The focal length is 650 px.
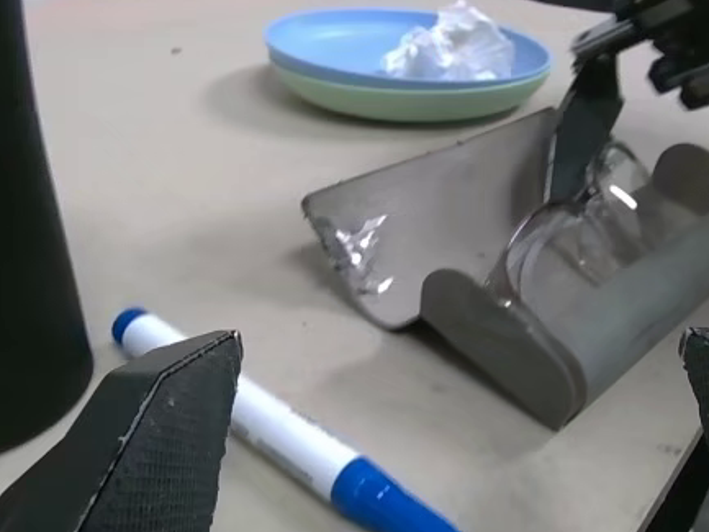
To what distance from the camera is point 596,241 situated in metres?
0.23

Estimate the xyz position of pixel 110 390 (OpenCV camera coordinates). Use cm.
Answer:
(-2.8, 1.4, 7.6)

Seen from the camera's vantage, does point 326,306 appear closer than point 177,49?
Yes

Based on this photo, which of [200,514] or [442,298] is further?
[442,298]

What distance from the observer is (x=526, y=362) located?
167 mm

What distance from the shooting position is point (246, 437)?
0.538 ft

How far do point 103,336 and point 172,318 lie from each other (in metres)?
0.02

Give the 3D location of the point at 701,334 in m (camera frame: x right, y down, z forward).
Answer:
(0.053, 0.011, 0.094)

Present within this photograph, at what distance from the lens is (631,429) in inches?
6.61

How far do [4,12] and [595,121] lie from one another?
20.4 centimetres

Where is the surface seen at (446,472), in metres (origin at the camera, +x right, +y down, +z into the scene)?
(0.023, 0.052, 0.158)

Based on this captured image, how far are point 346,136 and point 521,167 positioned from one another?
0.415 feet

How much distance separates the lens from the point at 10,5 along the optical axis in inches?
5.42

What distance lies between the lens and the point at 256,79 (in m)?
0.45

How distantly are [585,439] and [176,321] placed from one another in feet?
0.43

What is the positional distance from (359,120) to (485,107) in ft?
0.24

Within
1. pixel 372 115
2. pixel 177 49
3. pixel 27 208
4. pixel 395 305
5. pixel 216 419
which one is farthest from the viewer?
pixel 177 49

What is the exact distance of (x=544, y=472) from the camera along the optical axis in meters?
0.16

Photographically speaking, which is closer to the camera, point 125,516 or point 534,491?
point 125,516

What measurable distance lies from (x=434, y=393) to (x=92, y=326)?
0.11 metres

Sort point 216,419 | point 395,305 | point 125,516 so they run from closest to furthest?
point 125,516 < point 216,419 < point 395,305

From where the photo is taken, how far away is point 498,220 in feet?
0.82

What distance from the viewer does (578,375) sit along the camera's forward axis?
0.16m
